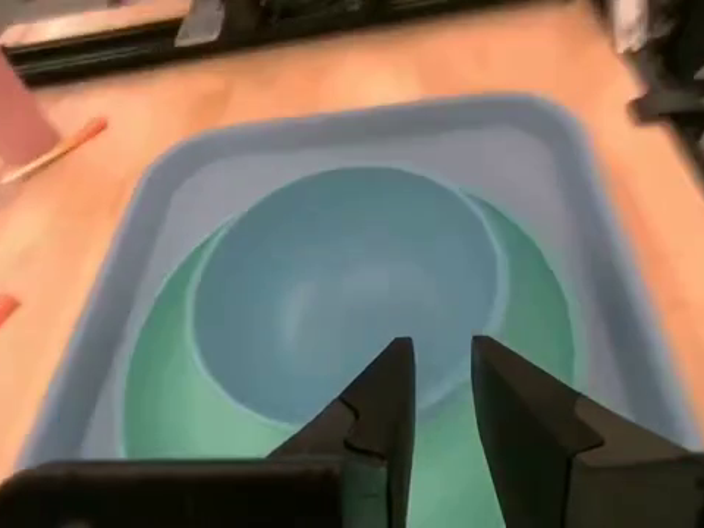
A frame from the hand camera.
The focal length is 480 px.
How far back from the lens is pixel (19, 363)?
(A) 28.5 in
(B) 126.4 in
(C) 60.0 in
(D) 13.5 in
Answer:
(D) 13.5 in
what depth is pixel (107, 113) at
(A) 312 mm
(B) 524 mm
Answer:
(B) 524 mm
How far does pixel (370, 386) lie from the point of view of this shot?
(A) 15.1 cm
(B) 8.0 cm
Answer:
(B) 8.0 cm
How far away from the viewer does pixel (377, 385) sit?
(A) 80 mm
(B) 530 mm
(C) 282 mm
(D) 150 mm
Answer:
(A) 80 mm
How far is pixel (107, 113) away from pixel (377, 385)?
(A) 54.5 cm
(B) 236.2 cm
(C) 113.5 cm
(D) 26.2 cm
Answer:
(A) 54.5 cm
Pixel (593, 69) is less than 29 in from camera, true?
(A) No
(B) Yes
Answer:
(B) Yes
